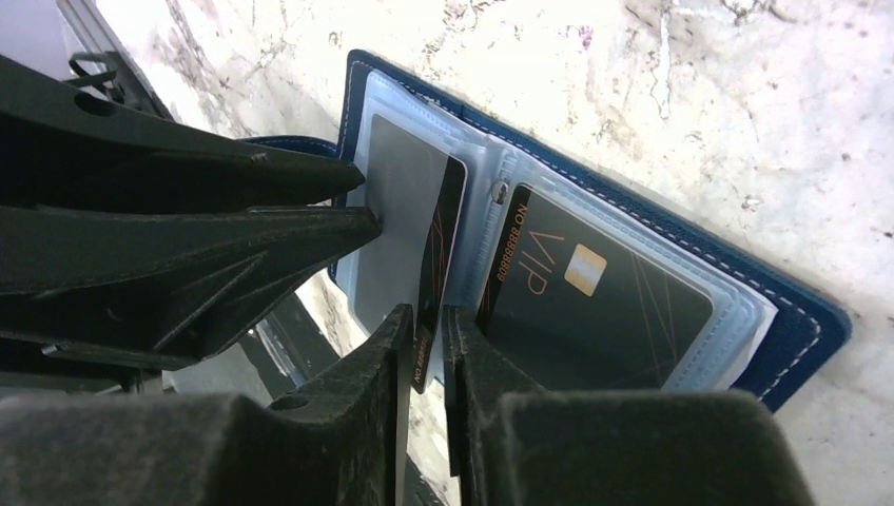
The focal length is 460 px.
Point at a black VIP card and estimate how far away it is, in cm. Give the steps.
Pixel: (594, 320)
Edge pixels: (494, 261), (673, 369)
Apparent size = sqrt((673 - 494)^2 + (369 - 261)^2) = 209 px
Physical size: about 5.2 cm
Depth = focal length * physical size / apparent size = 460 * 5.2 / 209 = 11.4 cm
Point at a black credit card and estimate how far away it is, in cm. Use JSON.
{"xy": [445, 218], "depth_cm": 13.5}
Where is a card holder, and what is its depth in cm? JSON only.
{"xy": [809, 332], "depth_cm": 8.4}
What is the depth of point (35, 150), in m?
0.114
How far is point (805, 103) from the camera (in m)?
0.080
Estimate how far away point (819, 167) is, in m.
0.081
